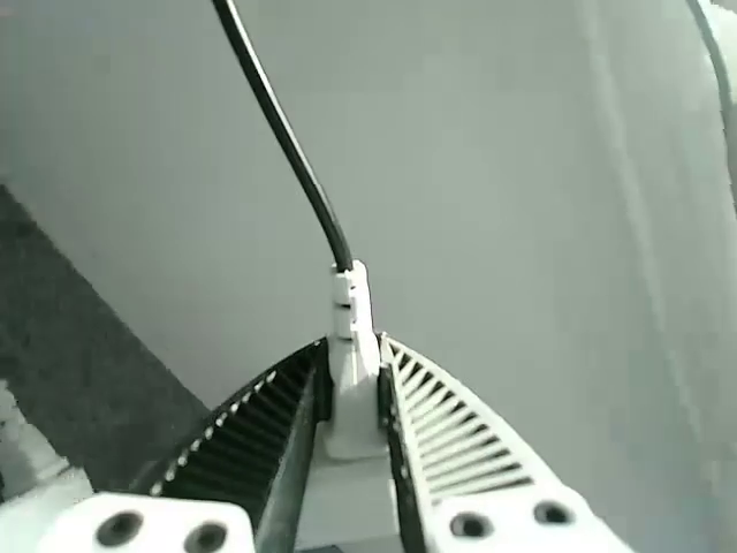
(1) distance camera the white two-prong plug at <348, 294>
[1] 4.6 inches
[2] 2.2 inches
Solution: [1] 4.6 inches
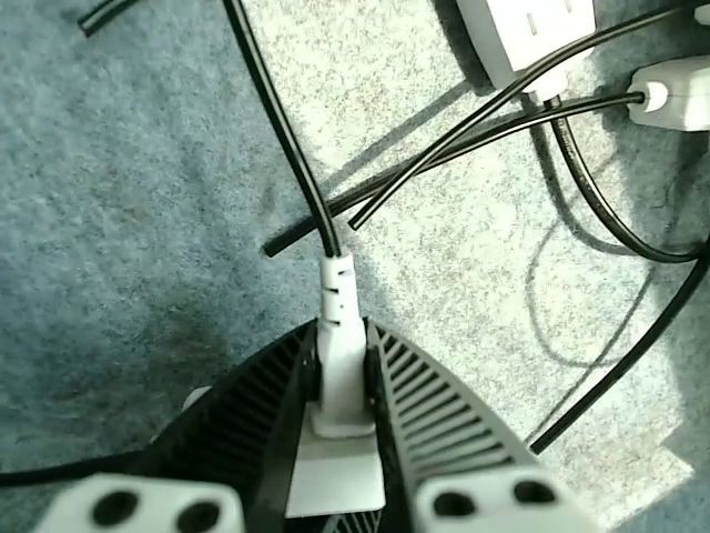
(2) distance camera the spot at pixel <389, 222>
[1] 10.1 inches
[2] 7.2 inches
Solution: [2] 7.2 inches
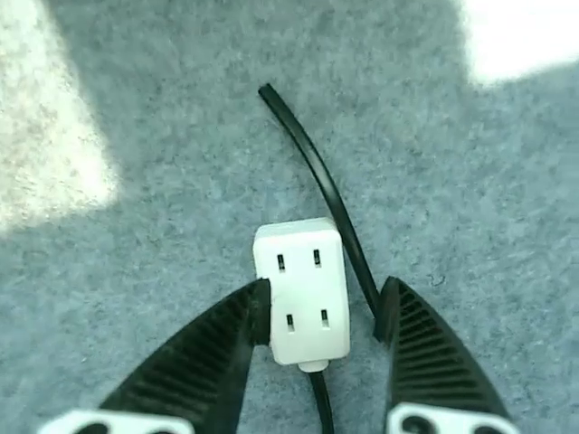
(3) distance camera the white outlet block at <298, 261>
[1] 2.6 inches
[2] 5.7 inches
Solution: [2] 5.7 inches
